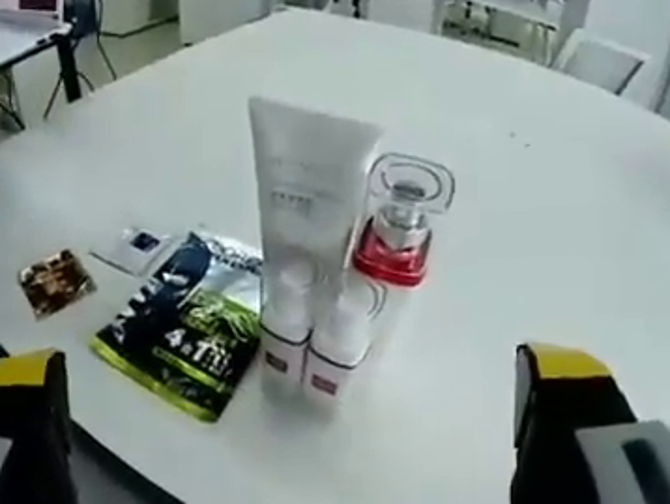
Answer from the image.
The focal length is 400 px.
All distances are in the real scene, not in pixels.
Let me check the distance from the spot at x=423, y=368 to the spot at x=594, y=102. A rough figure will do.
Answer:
Somewhere around 86 cm.
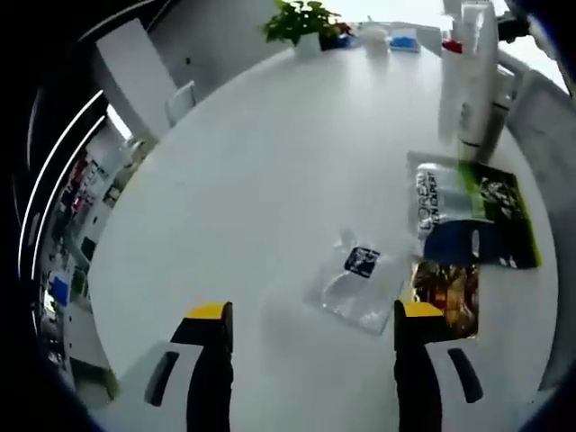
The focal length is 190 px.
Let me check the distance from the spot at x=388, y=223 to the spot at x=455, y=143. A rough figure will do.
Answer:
Somewhere around 16 cm.
